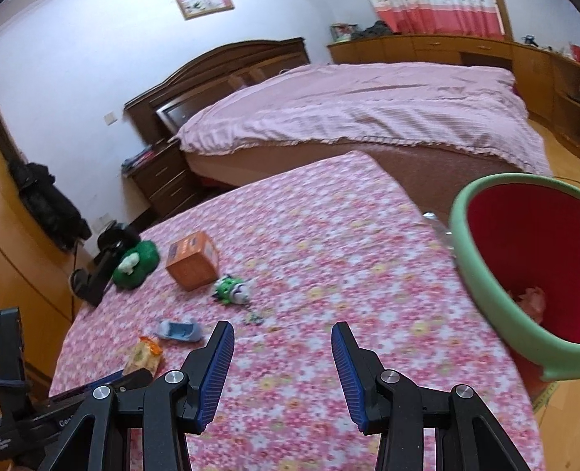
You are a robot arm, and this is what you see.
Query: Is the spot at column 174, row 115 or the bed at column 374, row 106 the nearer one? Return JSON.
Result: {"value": "bed at column 374, row 106"}
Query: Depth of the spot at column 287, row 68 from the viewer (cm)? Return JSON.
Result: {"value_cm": 229.1}
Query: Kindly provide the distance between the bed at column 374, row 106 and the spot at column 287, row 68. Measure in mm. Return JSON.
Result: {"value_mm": 2055}
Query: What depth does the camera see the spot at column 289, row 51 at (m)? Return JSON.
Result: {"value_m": 2.309}
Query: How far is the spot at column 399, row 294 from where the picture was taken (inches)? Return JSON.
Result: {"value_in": 7.4}
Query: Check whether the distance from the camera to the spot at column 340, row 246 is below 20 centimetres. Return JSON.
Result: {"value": false}
